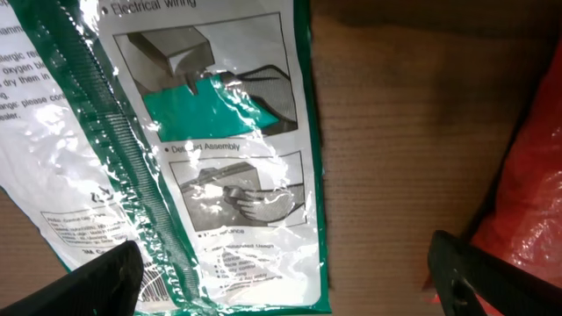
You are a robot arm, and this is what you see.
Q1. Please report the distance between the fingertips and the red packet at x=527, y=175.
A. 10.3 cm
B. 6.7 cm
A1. A

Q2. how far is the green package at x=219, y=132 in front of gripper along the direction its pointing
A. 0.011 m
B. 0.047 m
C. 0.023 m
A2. C

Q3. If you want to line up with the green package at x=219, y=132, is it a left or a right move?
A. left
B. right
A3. A

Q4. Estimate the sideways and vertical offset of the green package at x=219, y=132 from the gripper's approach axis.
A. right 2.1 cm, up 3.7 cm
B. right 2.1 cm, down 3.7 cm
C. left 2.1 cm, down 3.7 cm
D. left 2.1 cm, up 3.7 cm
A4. D

